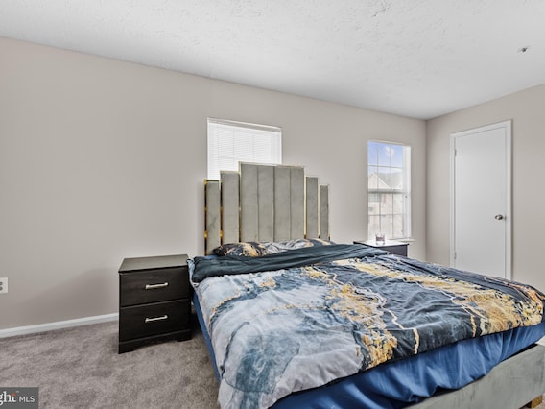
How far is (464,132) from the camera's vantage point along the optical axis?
3.91 meters

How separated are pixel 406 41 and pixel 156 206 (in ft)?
8.99

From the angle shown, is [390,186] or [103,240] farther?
[390,186]

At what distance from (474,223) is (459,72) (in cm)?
209

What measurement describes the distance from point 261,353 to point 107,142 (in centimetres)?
251

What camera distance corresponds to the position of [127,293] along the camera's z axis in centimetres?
213

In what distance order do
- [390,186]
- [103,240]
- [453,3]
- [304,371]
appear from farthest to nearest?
[390,186] → [103,240] → [453,3] → [304,371]

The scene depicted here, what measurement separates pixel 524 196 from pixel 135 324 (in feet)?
14.4

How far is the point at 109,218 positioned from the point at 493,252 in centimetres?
459

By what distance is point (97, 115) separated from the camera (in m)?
2.62

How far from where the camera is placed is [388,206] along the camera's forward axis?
4225mm

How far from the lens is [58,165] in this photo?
8.22ft

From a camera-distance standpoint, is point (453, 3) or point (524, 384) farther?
point (453, 3)

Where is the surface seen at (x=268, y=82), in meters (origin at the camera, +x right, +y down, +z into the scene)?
(-0.04, -1.38, 3.12)

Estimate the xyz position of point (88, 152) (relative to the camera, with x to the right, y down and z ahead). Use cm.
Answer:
(-169, -48, 260)

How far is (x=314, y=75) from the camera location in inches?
116

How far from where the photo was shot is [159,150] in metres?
2.83

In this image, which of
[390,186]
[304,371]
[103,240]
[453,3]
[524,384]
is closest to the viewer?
[304,371]

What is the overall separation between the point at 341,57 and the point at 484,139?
2.54 metres

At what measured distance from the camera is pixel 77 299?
254 cm

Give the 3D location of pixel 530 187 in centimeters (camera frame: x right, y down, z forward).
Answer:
(310, -20, 325)

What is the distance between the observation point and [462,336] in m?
1.19

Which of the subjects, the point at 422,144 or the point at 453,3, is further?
the point at 422,144
